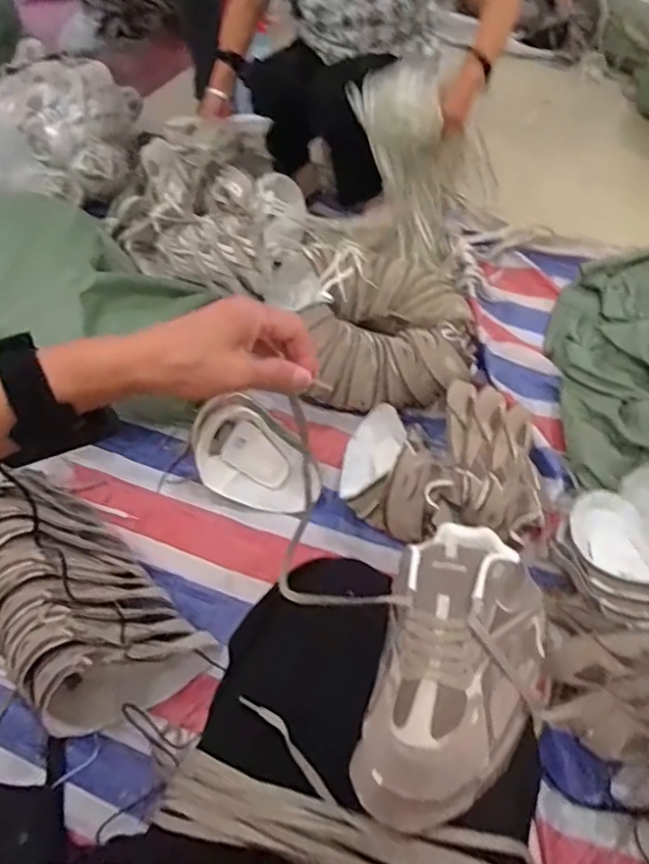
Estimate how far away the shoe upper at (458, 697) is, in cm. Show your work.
Endpoints: (488, 529), (413, 833)
Physical size ≈ 27.8 cm
Apparent size = √((488 - 413)² + (833 - 529)²) = 313 px
Focal length ≈ 580 px
Depth = focal length · physical size / apparent size = 580 · 27.8 / 313 = 51.5 cm
